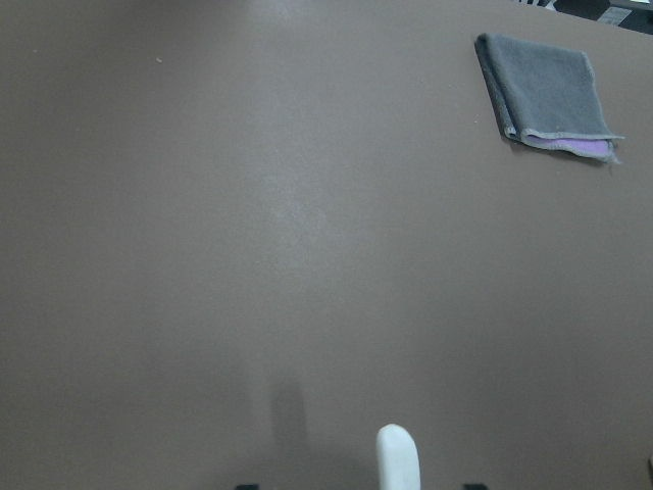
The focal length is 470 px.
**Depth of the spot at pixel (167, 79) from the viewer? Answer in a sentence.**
From where the picture was taken, the spot at pixel (167, 79) is about 31.2 cm away.

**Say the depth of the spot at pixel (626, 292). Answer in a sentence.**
Looking through the camera, the spot at pixel (626, 292) is about 37.1 cm away.

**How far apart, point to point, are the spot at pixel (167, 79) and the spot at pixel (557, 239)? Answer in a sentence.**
The estimated distance from the spot at pixel (557, 239) to the spot at pixel (167, 79) is 30.9 cm.

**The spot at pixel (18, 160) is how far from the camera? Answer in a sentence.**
The spot at pixel (18, 160) has a depth from the camera of 25.7 cm.

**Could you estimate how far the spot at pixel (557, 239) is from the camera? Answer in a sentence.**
Seen from the camera, the spot at pixel (557, 239) lies at a depth of 37.0 cm.

